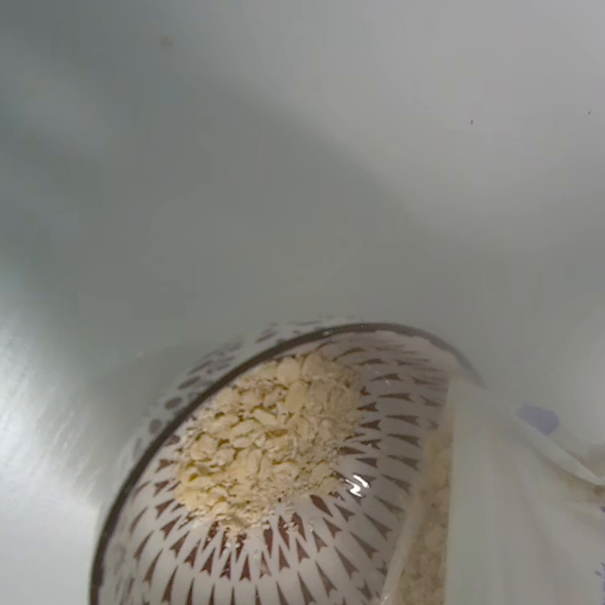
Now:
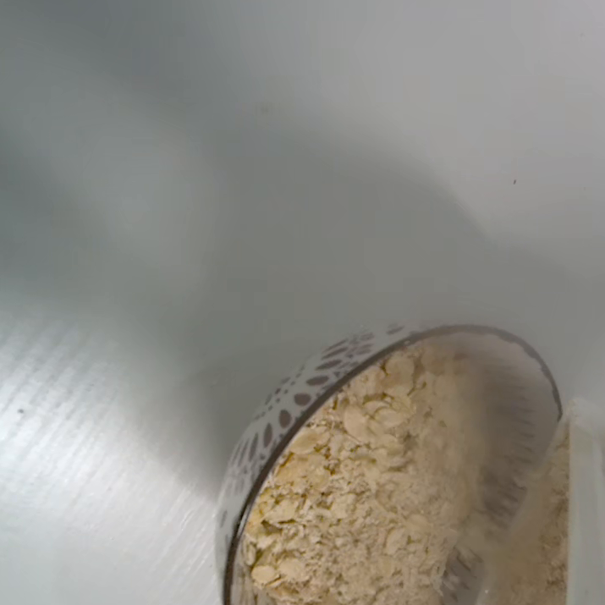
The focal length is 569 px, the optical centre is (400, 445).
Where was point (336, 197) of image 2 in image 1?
[260, 143]
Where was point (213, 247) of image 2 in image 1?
[120, 203]
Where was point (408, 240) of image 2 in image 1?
[350, 191]
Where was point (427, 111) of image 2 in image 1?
[359, 42]
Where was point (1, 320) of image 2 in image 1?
out of view
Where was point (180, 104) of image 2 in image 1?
[60, 38]
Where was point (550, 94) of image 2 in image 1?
[504, 20]
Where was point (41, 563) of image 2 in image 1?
out of view
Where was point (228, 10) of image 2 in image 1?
out of view
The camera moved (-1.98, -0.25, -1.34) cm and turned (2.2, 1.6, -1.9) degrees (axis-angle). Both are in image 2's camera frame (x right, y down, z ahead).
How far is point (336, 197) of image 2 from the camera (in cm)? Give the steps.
Same point in image 1: (260, 143)
Lens distortion: small, but non-square pixels can throw off triangulation
Estimated depth ~ 16.3 cm
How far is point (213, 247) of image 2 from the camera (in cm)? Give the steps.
Same point in image 1: (120, 203)
Lens distortion: small, but non-square pixels can throw off triangulation
Estimated depth ~ 14.9 cm
